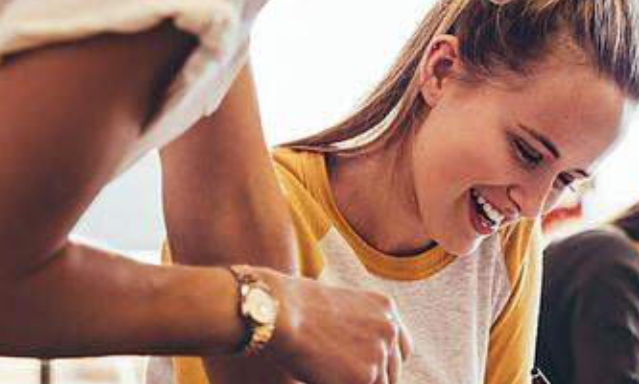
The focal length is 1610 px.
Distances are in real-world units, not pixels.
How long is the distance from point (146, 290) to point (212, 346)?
0.17 ft

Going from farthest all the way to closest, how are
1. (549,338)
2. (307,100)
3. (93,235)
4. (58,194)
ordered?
1. (307,100)
2. (93,235)
3. (549,338)
4. (58,194)

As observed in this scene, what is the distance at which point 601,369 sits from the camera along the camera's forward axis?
7.09ft

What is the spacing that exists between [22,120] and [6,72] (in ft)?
0.09

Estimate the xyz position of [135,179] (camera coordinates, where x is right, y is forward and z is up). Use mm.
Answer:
(-345, 3059, 23)

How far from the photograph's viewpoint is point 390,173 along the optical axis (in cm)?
153

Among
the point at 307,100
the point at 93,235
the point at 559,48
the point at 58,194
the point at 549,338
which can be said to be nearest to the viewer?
the point at 58,194

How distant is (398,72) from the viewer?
62.8 inches

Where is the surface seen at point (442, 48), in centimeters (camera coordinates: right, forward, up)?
(12, 155, 14)

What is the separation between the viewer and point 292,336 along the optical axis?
858 mm

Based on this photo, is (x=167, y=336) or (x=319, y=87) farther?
(x=319, y=87)

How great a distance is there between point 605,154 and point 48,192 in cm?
84

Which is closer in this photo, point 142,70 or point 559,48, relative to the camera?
point 142,70

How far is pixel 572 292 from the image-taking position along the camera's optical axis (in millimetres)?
2239

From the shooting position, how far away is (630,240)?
7.96 ft

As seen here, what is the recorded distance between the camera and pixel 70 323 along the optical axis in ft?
2.63

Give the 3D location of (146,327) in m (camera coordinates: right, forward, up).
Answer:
(-0.09, 0.81, -0.07)

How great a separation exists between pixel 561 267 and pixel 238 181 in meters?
1.20

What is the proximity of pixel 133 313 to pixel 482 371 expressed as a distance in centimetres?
78

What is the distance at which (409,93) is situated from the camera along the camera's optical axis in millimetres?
1569

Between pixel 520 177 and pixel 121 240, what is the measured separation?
1.74m

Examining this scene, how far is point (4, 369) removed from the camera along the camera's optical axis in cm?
934
